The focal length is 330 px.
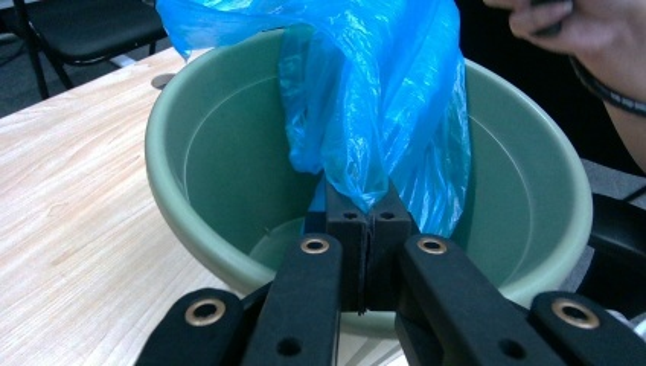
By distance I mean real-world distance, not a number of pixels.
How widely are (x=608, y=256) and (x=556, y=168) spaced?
32.9 cm

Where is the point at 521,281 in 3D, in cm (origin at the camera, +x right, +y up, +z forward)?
(6.0, -2.9, 9.8)

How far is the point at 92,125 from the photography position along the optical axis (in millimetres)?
437

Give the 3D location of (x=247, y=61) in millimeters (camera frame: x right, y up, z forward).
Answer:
(-50, 80, 218)

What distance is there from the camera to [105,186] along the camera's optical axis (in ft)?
1.216

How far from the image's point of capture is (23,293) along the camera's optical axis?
283 millimetres

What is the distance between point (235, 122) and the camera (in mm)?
229

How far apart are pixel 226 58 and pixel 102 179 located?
0.880 ft

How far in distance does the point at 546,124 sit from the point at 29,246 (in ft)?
1.420

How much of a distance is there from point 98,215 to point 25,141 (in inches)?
6.70

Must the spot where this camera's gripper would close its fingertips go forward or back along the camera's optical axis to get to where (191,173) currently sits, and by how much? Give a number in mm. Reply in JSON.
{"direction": "forward", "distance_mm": 71}

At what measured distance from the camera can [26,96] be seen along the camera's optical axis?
1.386 meters

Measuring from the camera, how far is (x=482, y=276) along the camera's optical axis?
65 mm

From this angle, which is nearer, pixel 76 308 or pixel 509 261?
pixel 509 261

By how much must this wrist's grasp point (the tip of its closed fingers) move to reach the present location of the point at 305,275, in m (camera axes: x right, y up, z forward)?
(-0.013, -0.011, -0.048)

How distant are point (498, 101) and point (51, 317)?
377mm

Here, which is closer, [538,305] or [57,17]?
[538,305]

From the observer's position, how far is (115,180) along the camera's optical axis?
14.86 inches

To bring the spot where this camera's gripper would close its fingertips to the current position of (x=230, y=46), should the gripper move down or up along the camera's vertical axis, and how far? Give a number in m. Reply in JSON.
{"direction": "up", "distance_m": 0.093}

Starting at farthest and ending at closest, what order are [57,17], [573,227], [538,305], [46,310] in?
1. [57,17]
2. [46,310]
3. [573,227]
4. [538,305]

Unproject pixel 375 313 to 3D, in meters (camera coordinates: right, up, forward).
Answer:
(0.014, -0.034, 0.088)

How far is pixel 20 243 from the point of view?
1.031 ft

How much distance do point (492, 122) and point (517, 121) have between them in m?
0.014

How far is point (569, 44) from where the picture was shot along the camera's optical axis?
11.33 inches

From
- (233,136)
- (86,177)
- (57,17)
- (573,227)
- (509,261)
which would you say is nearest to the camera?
(573,227)

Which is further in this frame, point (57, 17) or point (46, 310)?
point (57, 17)

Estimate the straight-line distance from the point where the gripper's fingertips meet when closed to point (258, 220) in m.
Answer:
0.215
